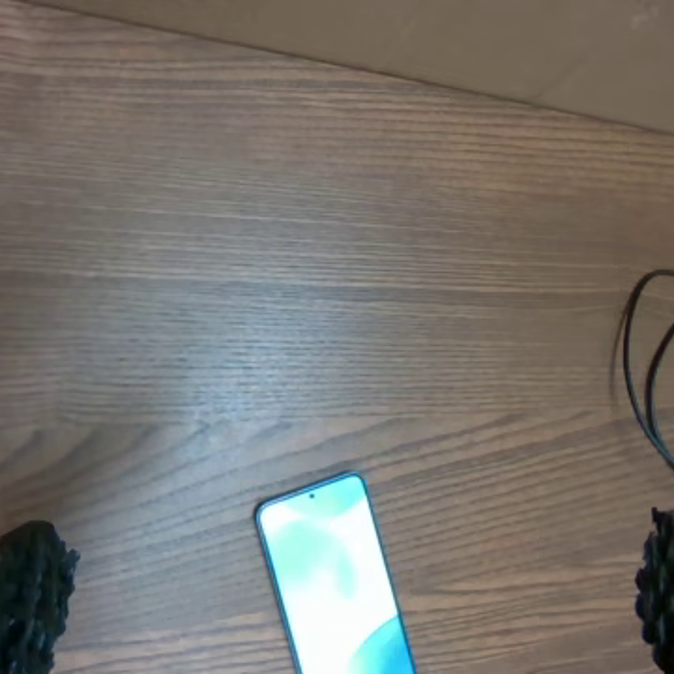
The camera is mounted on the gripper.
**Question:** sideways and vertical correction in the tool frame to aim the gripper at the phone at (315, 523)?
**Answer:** Left 0.029 m, then down 0.206 m

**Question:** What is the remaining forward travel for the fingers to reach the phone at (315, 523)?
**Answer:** 0.227 m

